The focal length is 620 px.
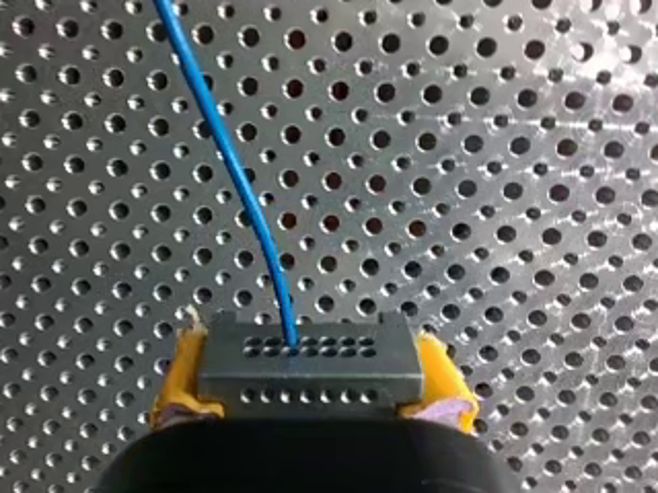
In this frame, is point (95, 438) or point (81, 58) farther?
point (95, 438)

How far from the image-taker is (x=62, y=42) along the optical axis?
27.2 cm

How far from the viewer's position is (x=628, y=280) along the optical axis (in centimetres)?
29.7

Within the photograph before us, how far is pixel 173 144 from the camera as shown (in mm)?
282

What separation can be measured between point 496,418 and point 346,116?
0.167 meters

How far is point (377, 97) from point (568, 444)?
197 mm

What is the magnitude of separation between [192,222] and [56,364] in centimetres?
10.7

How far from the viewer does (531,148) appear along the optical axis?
0.279m

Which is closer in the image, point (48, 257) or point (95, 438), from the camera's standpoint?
point (48, 257)

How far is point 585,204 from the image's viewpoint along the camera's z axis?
0.284m

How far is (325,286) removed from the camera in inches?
11.71

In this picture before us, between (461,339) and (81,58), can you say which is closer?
(81,58)

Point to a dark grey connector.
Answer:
(311, 360)

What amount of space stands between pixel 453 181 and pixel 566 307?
82 millimetres

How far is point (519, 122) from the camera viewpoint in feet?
0.905

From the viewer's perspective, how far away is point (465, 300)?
0.976ft

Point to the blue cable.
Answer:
(243, 185)

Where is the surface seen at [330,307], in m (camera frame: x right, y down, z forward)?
(0.000, 0.030, 0.304)

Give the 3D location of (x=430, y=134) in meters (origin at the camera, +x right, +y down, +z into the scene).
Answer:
(0.045, -0.050, 0.281)
